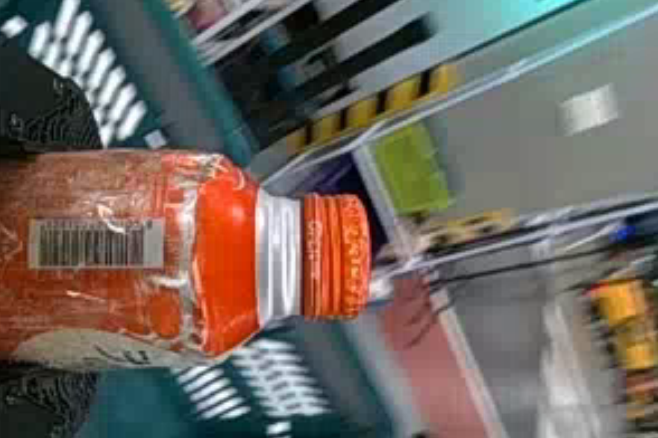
Q: What would the orange cap measure tip to tip (millimeters)? Roughly is fine.
A: ~37 mm
Q: What's the orange cap's width (millimeters)? Roughly is fine.
A: ~19 mm
Q: what is distance of the orange cap to the camera
In millimeters, please. Roughly is fine.
A: ~144 mm
